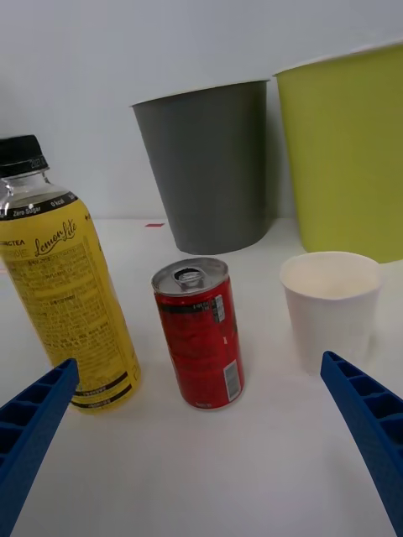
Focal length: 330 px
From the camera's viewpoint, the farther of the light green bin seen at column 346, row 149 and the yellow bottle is the light green bin.
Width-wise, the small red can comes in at 5cm.
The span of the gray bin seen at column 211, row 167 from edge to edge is 17cm.
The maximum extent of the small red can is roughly 11cm.
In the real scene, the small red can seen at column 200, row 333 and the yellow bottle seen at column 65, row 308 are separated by 9cm, point to point.
